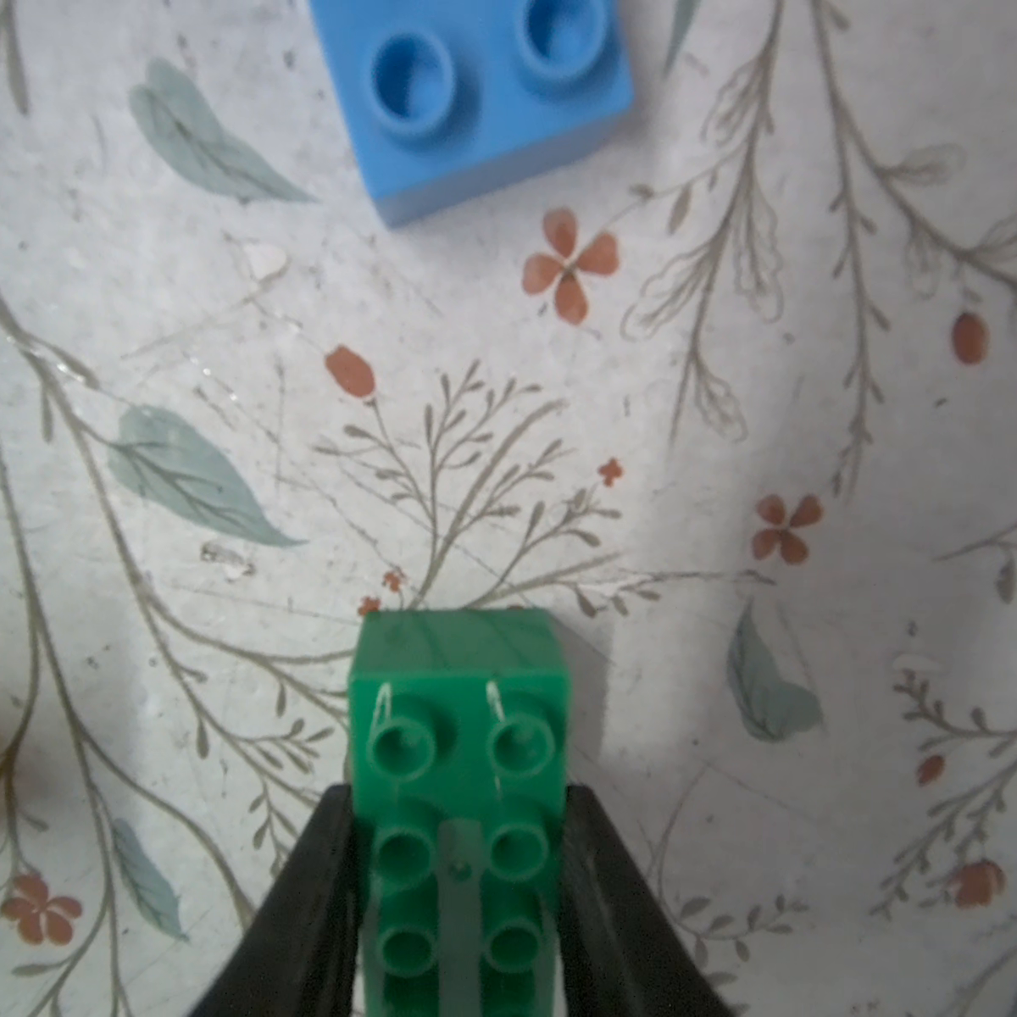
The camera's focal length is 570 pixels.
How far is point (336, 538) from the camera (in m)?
0.094
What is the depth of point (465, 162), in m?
0.065
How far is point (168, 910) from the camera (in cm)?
11.2
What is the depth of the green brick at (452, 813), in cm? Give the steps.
Real span ≈ 3.0 cm
Edges: (354, 813), (564, 813)
Span in pixels = 564 - 354 = 210 px
Distance = focal length · real span / span in pixels = 570 · 3.0 / 210 = 8.1 cm
